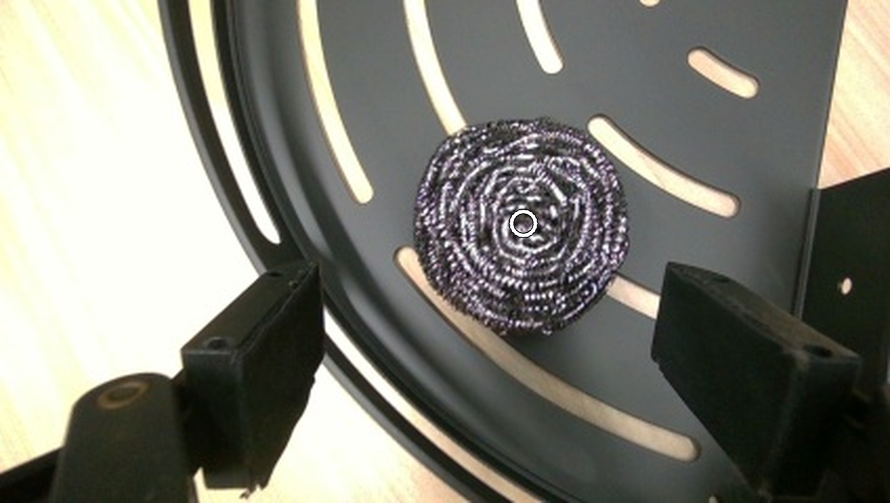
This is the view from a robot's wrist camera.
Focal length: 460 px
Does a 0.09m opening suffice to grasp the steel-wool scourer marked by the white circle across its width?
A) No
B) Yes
B
